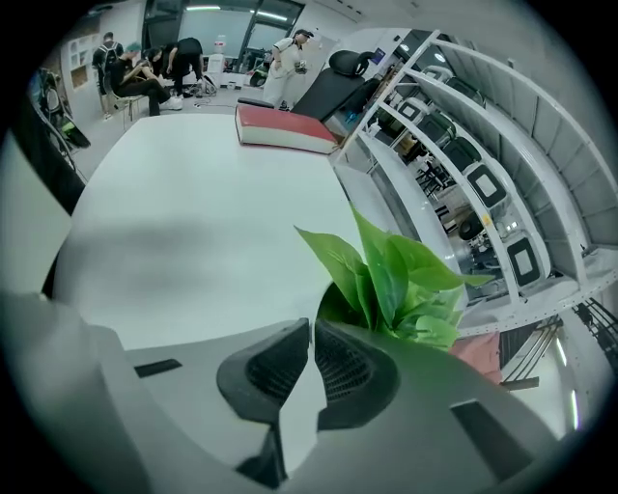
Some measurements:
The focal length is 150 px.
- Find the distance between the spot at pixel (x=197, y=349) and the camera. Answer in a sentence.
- The range from the camera to the spot at pixel (x=197, y=349) is 126 mm.
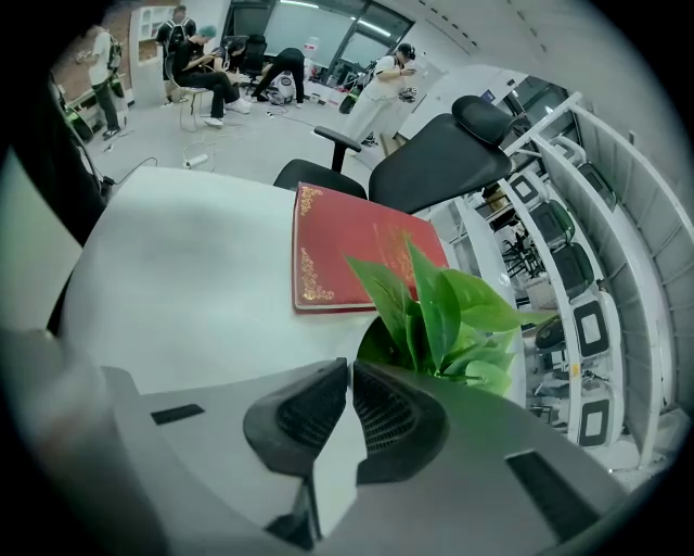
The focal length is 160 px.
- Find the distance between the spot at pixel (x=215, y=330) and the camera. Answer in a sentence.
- The range from the camera to the spot at pixel (x=215, y=330) is 142 mm.
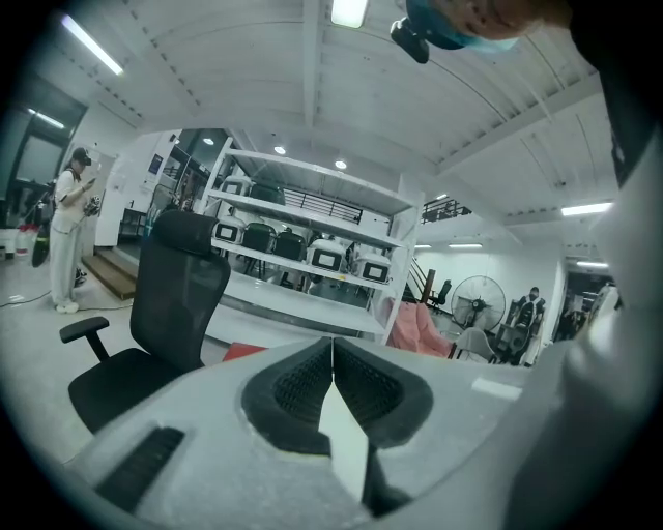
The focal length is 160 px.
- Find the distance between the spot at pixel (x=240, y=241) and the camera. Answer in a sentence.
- The range from the camera to the spot at pixel (x=240, y=241) is 1388 mm.
